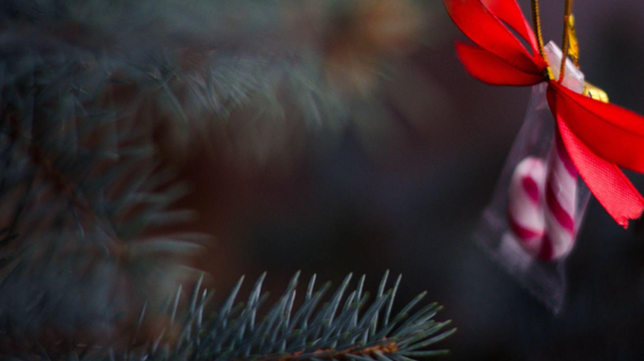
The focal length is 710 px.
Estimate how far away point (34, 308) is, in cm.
17.7
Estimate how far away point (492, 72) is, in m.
0.218
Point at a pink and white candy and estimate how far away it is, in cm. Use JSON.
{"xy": [545, 191], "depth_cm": 23.9}
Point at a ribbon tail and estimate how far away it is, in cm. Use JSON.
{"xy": [603, 178], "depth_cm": 20.5}
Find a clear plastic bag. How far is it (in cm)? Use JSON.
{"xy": [537, 199], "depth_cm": 24.2}
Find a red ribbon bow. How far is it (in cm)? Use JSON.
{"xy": [569, 108], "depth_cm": 20.8}
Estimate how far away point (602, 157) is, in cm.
20.4
